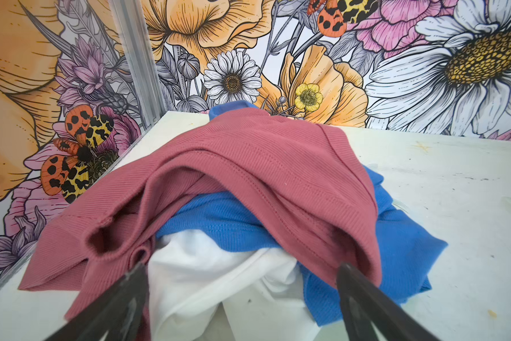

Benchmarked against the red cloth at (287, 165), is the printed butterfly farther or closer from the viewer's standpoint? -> farther
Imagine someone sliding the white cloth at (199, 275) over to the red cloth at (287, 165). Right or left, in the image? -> right
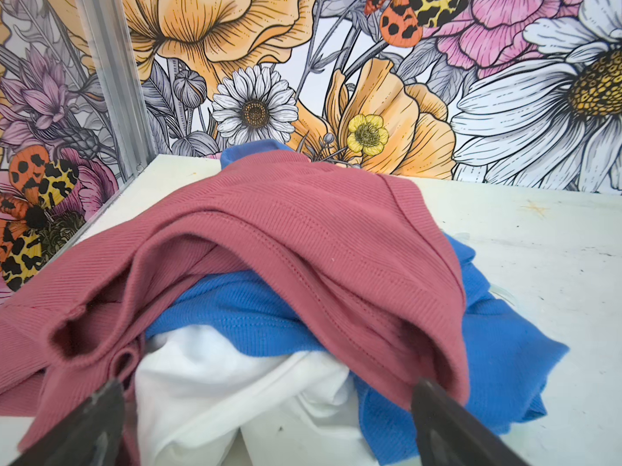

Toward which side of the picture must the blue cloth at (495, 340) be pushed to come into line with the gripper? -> left
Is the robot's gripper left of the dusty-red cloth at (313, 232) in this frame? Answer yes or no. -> yes
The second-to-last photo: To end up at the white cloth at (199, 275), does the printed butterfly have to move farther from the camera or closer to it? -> closer
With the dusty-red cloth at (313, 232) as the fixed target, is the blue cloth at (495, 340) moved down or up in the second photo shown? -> up
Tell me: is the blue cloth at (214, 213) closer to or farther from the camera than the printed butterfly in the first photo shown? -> closer
